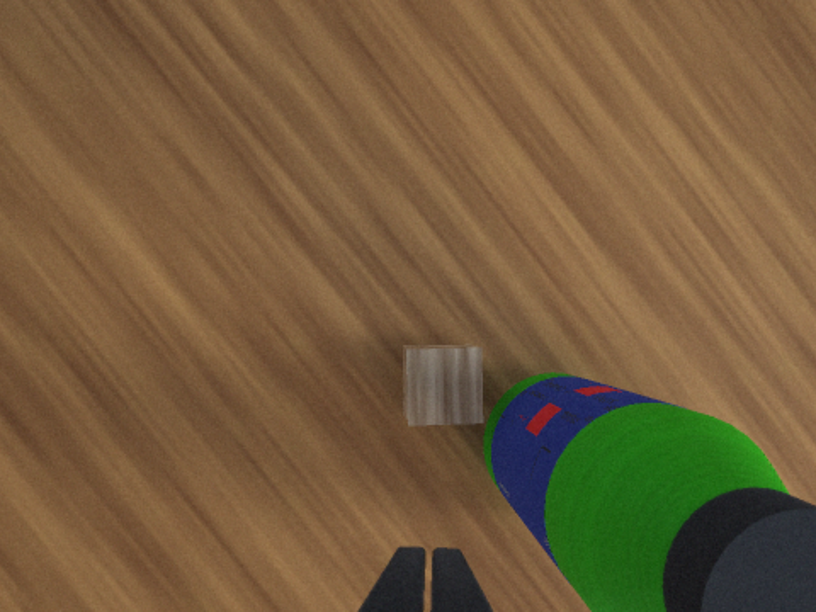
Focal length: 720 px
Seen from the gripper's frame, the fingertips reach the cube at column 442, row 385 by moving 0.1 inches right, 0.1 inches up and 4.1 inches forward.
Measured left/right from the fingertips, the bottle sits 1.6 inches right.
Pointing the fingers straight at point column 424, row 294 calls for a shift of 0.1 inches left and 1.1 inches up.
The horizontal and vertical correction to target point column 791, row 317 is 4.8 inches right and 0.7 inches up.
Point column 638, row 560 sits 1.5 inches from the gripper's fingertips.
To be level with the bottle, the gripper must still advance 0.5 inches.
